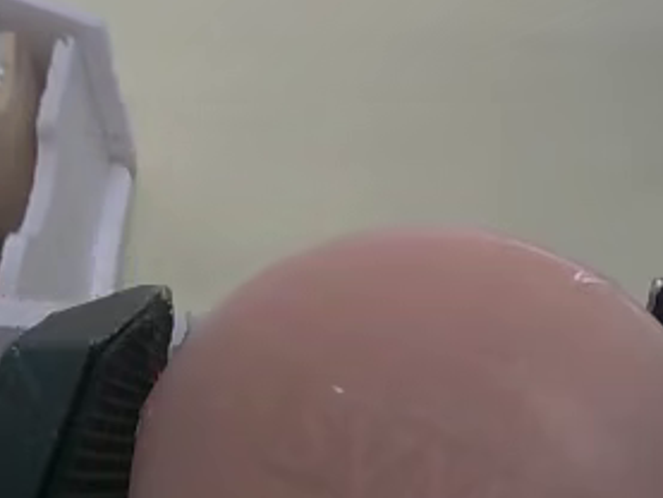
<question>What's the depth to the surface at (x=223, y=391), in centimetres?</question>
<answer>About 7.8 cm.</answer>
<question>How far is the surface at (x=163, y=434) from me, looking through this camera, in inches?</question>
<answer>Around 3.1 in.</answer>
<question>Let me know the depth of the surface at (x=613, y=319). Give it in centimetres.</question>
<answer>8.1 cm from the camera.</answer>
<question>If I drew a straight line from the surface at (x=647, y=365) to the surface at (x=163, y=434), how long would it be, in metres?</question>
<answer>Around 0.041 m.</answer>
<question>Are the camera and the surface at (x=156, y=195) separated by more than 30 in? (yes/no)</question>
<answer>No.</answer>
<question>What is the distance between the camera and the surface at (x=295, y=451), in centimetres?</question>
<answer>Looks like 7.5 cm.</answer>
